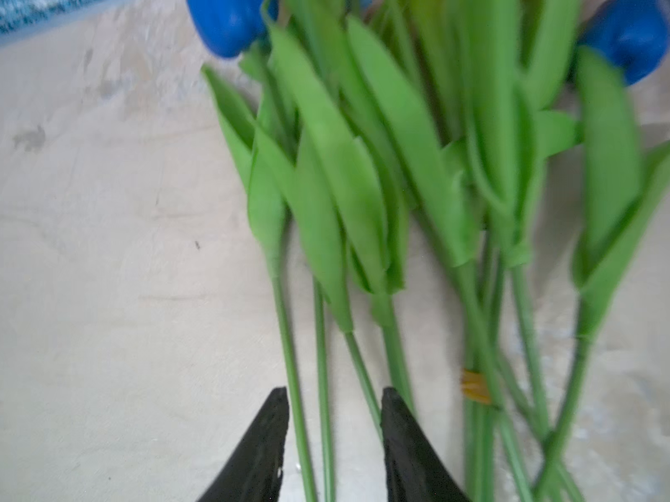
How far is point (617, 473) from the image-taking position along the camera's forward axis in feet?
0.430

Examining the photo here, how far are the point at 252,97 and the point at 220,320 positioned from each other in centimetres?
12.1

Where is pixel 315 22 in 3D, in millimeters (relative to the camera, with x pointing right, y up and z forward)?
(-8, 85, 111)

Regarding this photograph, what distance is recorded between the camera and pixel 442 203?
0.111 meters

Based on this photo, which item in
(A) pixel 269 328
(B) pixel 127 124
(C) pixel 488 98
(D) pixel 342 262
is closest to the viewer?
(C) pixel 488 98

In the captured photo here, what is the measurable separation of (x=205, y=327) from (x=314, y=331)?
0.195ft

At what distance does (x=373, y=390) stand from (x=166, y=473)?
0.114m

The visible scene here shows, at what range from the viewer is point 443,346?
0.466 feet

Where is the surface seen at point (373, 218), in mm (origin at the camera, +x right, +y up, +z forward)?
(16, 13, 120)

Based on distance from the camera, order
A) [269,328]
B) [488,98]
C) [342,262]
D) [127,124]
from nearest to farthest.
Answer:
[488,98]
[342,262]
[269,328]
[127,124]

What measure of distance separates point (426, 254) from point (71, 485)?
0.219 meters

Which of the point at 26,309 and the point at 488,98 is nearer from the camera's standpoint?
the point at 488,98

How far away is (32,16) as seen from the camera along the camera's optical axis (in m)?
0.207

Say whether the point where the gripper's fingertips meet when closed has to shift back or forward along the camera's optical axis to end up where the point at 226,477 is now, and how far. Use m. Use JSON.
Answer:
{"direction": "back", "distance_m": 0.033}

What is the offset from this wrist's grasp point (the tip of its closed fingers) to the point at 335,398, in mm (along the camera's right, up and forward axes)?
(2, -20, 49)

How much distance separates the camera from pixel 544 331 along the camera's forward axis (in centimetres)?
13.9

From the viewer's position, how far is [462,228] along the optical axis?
11.1cm

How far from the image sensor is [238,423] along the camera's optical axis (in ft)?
0.481

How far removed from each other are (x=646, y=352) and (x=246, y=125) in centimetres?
22.5

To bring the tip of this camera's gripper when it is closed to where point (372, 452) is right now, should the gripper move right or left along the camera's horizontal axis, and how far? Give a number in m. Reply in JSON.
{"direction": "right", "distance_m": 0.020}

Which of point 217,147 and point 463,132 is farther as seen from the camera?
point 217,147

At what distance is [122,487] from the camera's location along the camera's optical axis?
0.487 feet

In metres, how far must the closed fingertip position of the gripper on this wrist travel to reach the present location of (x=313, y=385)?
0.053

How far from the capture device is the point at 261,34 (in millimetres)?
120

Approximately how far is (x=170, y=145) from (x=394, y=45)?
0.440ft

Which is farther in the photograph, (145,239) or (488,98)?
(145,239)

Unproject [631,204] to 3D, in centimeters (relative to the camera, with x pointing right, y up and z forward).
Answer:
(12.4, 1.8, 11.8)
